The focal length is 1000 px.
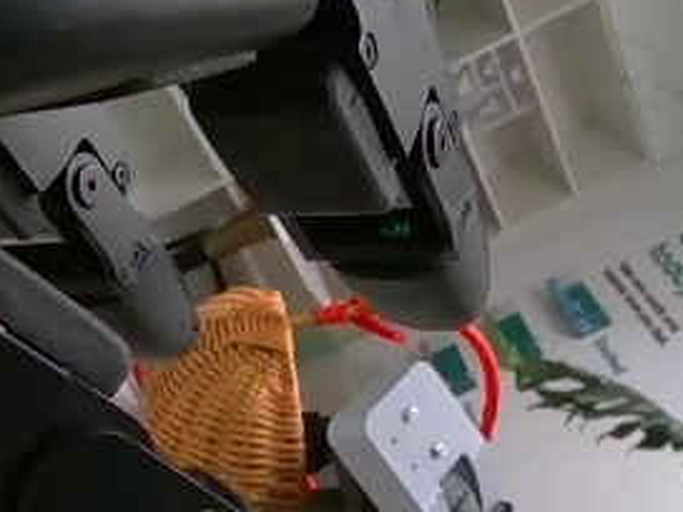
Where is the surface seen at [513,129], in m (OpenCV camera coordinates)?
(0.741, -0.546, 4.351)

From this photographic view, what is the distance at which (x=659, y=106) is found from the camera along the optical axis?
13.994 ft

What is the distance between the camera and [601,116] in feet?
14.730

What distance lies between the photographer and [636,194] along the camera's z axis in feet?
13.890

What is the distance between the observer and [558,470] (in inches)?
131.90

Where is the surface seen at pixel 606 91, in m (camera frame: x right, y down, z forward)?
(1.138, -0.707, 4.344)

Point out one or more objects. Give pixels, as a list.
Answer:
- basket (232,405)

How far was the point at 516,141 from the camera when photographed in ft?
14.404

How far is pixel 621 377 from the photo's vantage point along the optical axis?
3541 mm

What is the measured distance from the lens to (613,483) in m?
3.226

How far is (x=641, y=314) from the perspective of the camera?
12.197ft
